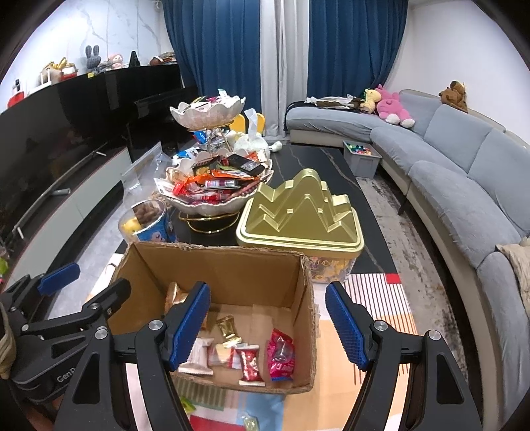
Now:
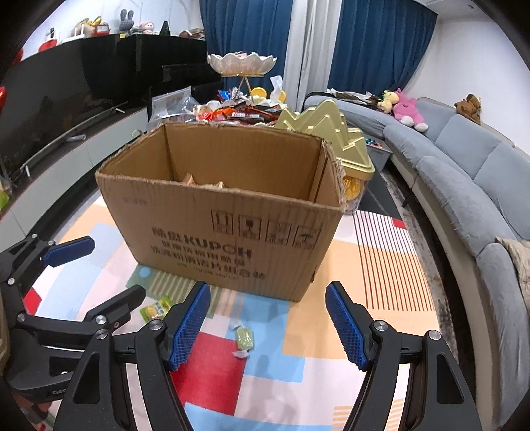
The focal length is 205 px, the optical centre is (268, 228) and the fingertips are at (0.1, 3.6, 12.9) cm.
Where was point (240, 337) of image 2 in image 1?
[247, 425]
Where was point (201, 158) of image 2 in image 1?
[180, 270]
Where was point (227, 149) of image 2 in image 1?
[203, 265]
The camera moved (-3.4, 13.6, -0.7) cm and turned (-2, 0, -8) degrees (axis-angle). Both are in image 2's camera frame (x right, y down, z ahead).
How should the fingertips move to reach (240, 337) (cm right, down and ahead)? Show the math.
In image 1: (247, 425)
Lens distortion: too large to triangulate
Depth by eye ≈ 19.1 cm
Right of the camera ≈ -2.8 cm
Down from the camera ≈ 11.4 cm
From the fingertips = (right, down, depth) − fingertips = (-2.8, 11.4, 19.1) − (0.1, 3.6, 12.9) = (-2.9, 7.8, 6.2) cm
Is that point where the fingertips would close? no
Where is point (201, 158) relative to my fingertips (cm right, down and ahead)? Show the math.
In image 1: (180, 270)
Lens distortion: too large to triangulate
Depth by eye ≈ 27.8 cm
Right of the camera ≈ -9.8 cm
Down from the camera ≈ -10.2 cm
From the fingertips = (right, down, depth) − fingertips = (-9.8, -10.2, 27.8) − (0.1, 3.6, 12.9) = (-9.9, -13.8, 14.9) cm
Is that point where the fingertips would close? no
